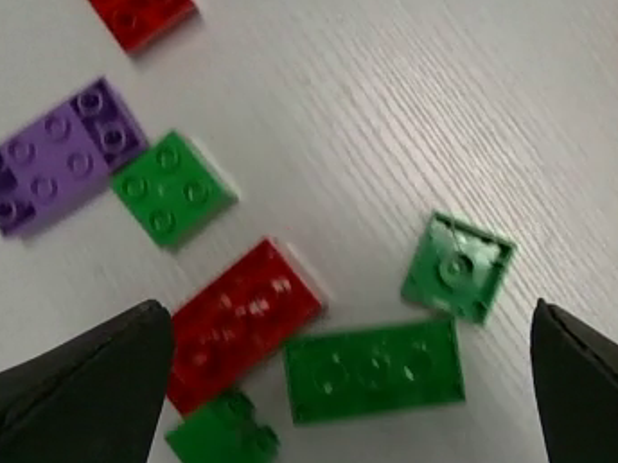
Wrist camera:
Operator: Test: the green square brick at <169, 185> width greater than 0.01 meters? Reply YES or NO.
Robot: YES.
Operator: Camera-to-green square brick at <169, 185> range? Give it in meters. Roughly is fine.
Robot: 0.25 meters.
